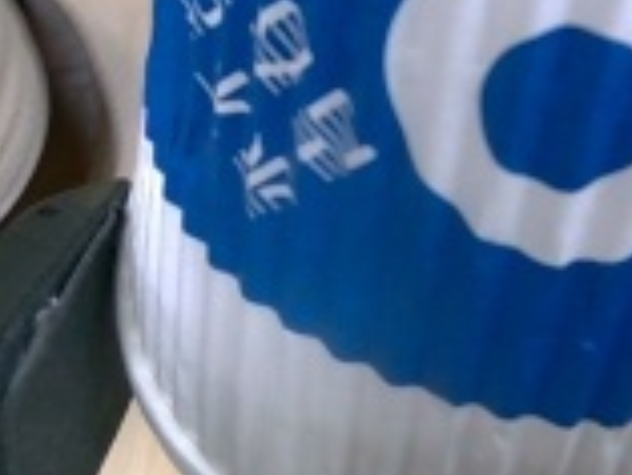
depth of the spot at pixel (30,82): 19.5 centimeters
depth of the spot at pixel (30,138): 19.9 centimeters
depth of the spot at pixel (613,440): 6.4 centimeters
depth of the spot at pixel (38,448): 7.6 centimeters
